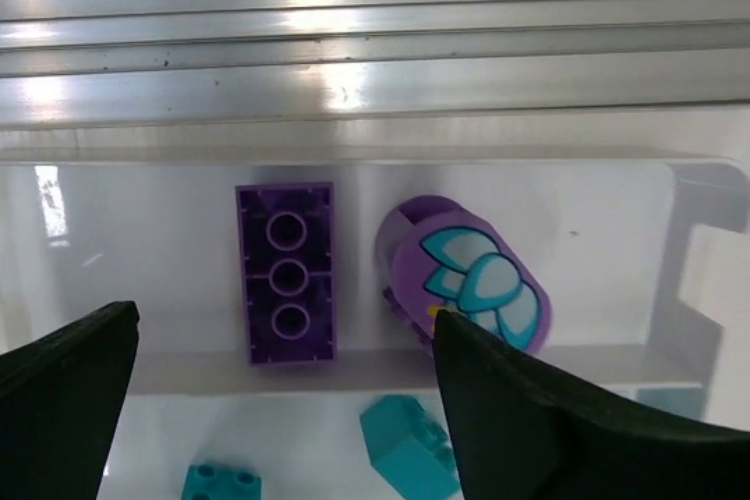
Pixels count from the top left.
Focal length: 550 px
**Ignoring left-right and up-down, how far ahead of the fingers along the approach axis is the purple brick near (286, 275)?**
31 millimetres ahead.

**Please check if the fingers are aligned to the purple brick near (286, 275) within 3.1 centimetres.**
yes

